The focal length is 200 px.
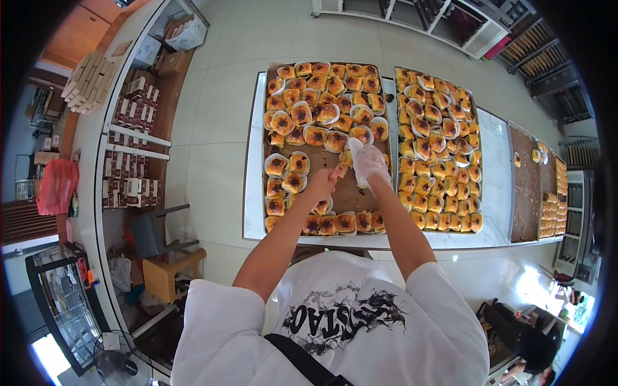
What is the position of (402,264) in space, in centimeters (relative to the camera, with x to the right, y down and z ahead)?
(19.6, 11.4, 35.2)

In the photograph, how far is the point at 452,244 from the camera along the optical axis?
1.869ft

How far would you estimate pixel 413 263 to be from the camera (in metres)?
0.326

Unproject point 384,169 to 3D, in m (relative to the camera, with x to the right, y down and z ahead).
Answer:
(0.213, -0.102, 0.492)

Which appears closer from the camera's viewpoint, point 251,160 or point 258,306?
point 258,306

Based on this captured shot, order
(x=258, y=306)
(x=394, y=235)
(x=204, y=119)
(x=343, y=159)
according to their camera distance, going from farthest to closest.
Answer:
(x=204, y=119) > (x=343, y=159) > (x=394, y=235) > (x=258, y=306)

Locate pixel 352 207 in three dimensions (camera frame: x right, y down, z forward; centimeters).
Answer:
(14.9, -0.2, 60.0)

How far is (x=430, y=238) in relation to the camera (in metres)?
0.593

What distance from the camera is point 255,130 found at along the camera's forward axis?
0.604m

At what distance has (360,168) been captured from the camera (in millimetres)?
488

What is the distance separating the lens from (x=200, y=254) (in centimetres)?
143.8

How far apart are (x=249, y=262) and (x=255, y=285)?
5.0 cm

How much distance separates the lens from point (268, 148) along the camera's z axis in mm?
602

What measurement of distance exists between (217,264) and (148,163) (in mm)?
1229

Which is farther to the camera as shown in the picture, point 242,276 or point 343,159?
point 343,159

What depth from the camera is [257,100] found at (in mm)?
593

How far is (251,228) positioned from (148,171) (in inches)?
65.11

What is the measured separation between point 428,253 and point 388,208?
0.133 m

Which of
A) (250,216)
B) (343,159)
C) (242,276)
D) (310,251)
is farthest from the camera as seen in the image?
(310,251)

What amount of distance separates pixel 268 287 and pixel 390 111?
646 millimetres

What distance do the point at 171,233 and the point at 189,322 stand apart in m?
1.711

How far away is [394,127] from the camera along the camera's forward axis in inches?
22.25

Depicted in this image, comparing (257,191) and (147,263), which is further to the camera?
(147,263)
